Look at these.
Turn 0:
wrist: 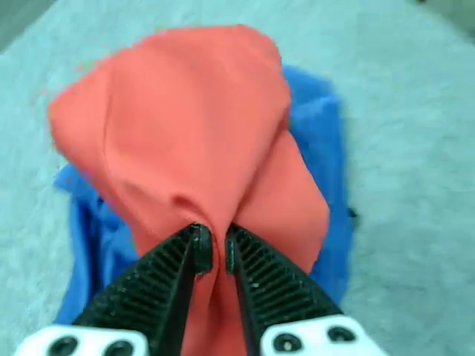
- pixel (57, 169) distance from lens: 304 mm
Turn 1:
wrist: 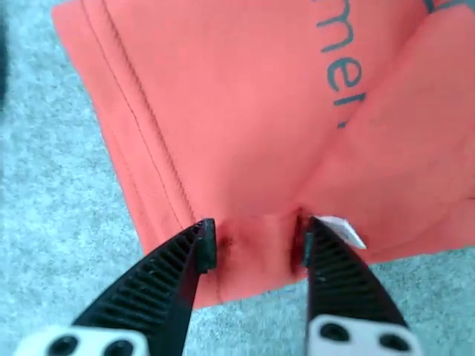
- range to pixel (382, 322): 77 mm
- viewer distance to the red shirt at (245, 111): 134 mm
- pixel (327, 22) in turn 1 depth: 126 mm
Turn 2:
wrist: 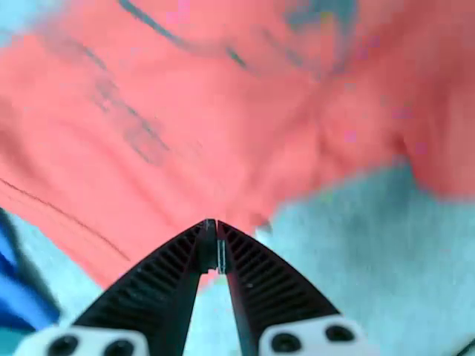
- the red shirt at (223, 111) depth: 155 mm
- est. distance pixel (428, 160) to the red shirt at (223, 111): 103 mm
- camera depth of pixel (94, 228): 190 mm
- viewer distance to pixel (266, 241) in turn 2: 198 mm
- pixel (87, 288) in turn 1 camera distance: 150 mm
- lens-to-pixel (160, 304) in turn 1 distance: 87 mm
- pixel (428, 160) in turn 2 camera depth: 165 mm
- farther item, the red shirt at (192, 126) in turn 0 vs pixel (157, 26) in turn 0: pixel (157, 26) in turn 0
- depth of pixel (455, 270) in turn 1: 150 mm
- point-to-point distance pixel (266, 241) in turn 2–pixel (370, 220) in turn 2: 59 mm
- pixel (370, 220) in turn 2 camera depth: 189 mm
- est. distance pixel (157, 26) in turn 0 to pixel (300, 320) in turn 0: 319 mm
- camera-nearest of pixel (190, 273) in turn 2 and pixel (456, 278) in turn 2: pixel (190, 273) in turn 2
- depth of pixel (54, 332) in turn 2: 73 mm
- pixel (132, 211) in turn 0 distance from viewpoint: 135 mm
